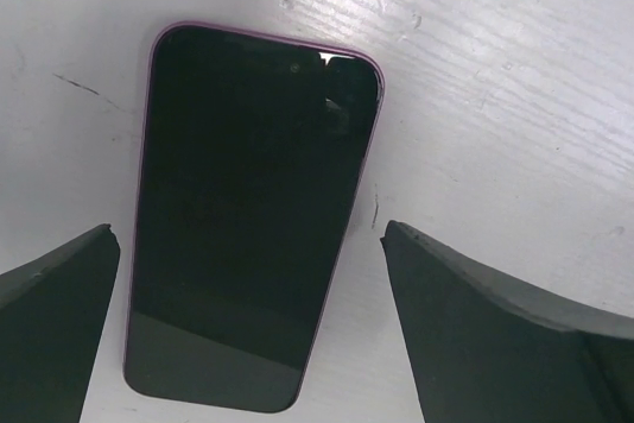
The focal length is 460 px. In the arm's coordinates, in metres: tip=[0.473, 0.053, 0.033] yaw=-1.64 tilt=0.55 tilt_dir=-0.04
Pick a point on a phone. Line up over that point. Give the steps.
Phone: pixel (257, 184)
Going straight down, the gripper lands at: (252, 217)
Offset right in the picture ≈ 0.001 m
Offset up in the picture ≈ 0.012 m
Picture right, in the arm's axes = (cos(yaw), sin(yaw)) = (cos(-1.64), sin(-1.64)) = (-0.069, -0.998)
Picture up, in the arm's axes = (-sin(yaw), cos(yaw)) = (0.998, -0.069)
Move = offset right · picture right + offset up · picture up = 0.001 · (-0.069, -0.998) + 0.012 · (0.998, -0.069) = (0.012, -0.002) m
New position = tip + move = (0.473, 0.053) + (0.012, -0.002) = (0.485, 0.051) m
Length of the move = √(0.012² + (-0.002)²) = 0.012 m
Already lined up (within 0.02 m)? 0.012 < 0.02, so yes
